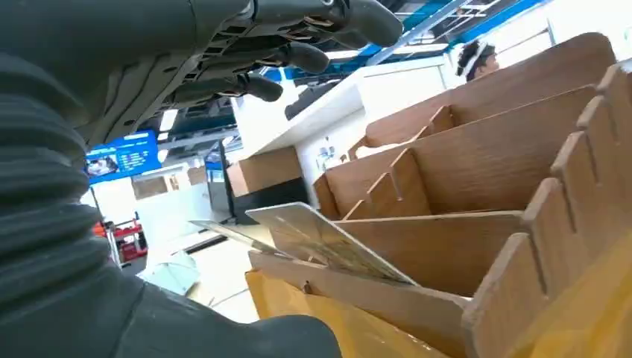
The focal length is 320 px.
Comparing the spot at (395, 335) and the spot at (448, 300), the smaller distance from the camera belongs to the spot at (448, 300).
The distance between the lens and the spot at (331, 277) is 5.5 inches.
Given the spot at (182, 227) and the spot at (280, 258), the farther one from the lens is the spot at (182, 227).
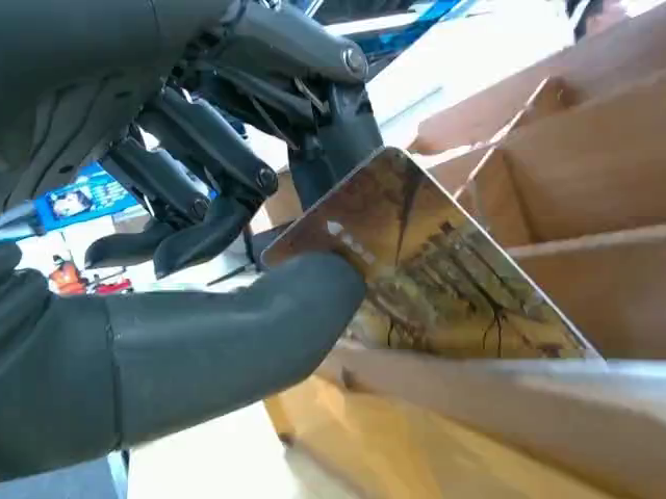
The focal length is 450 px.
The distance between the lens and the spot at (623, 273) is 3.9 inches.
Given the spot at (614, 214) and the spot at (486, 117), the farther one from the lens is the spot at (486, 117).
